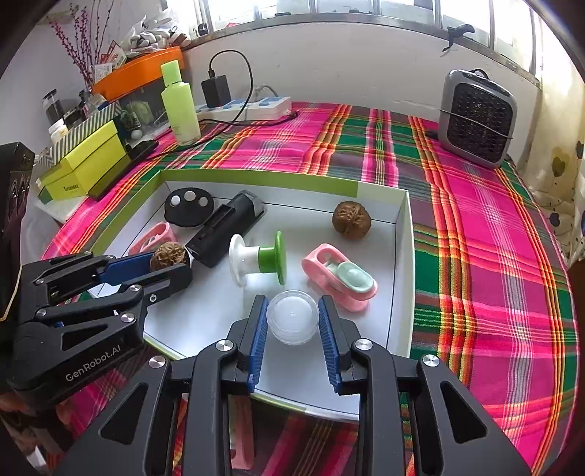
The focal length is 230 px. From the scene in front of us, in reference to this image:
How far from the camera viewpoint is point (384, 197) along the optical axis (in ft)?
0.501

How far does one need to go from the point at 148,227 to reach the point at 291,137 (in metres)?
0.218

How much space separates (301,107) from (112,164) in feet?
1.379

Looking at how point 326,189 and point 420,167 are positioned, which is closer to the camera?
point 326,189

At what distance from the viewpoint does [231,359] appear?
0.073 m

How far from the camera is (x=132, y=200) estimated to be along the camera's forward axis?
0.178 metres

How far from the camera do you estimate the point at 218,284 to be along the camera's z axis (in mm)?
151

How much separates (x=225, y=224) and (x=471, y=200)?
24.7cm

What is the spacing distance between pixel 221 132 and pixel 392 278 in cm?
33.5

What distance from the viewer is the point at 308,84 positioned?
432 millimetres

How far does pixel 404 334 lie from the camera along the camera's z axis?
90mm

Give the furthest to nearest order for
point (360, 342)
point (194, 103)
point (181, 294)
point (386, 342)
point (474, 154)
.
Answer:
point (194, 103) → point (474, 154) → point (181, 294) → point (386, 342) → point (360, 342)

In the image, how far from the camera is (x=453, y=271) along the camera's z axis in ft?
0.447

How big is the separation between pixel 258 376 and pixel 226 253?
0.107 metres

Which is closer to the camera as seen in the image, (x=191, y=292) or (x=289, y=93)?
(x=191, y=292)

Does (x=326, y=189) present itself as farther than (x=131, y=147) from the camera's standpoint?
No

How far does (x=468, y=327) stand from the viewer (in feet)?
0.352

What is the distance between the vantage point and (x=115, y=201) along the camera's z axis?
25.3 cm

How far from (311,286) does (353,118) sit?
1.059ft

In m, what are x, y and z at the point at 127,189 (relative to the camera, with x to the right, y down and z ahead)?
(-0.246, -0.085, 0.266)

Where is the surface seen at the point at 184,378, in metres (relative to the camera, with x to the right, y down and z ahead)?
(-0.037, 0.046, 0.062)

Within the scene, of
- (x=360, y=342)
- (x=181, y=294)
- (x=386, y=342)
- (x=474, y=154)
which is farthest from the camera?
(x=474, y=154)

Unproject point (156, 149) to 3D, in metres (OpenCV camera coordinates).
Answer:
(-0.254, -0.182, 0.344)
